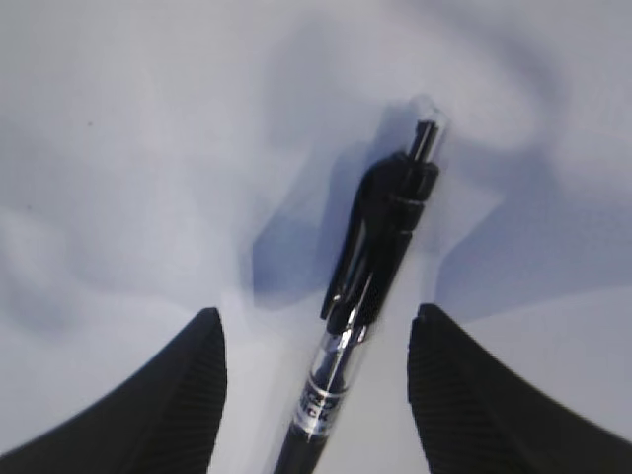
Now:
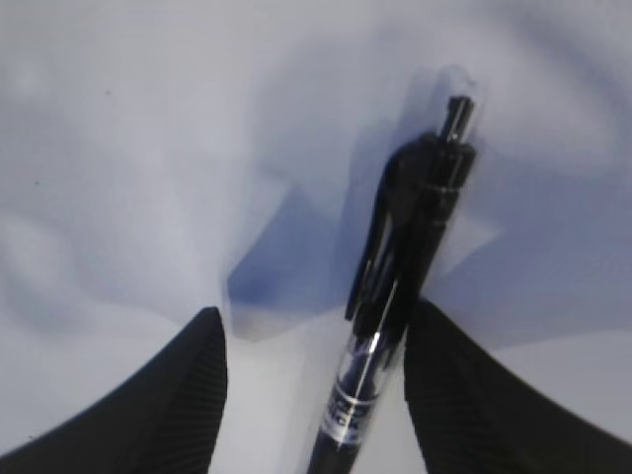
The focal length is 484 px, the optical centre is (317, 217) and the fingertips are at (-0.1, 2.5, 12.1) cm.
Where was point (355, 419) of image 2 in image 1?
[325, 411]
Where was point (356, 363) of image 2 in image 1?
[329, 359]
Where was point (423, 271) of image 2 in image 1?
[392, 273]
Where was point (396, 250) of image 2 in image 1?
[368, 254]
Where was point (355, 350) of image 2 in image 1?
[329, 346]
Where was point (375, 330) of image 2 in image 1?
[347, 327]
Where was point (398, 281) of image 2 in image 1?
[369, 283]
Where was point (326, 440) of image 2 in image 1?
[297, 432]
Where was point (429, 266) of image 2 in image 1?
[397, 268]
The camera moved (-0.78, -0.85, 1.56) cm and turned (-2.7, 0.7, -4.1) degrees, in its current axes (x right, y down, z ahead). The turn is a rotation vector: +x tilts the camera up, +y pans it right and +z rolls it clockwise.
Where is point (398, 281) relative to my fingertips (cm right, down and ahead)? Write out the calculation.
In image 1: (369, 283)
Lens distortion: small
Corrected for the turn = (369, 283) rotated by (2.7, -0.7, 4.1) degrees = (359, 263)
Shift in x = 359 - 398 = -39 px
Pixels from centre = 359 - 317 = 42 px
Depth = (focal length · move right - pixels from centre · move ahead) / shift = (484 · (-0.78) - 42 · 1.56) / (-39) = (-377.52 - 65.52) / (-39) = -443.04 / (-39) = 11.4 cm
Right of the camera = (x - centre x) · depth / focal length = (398 - 317) · 11.4 / 484 = 1.9 cm
Down from the camera = (y - centre y) · depth / focal length = (281 - 217) · 11.4 / 484 = 1.5 cm
Offset = (right, down, depth) - fingertips = (1.9, 1.5, 11.4) - (-0.1, 2.5, 12.1) = (2.0, -1.0, -0.7) cm
Between the fingers? maybe
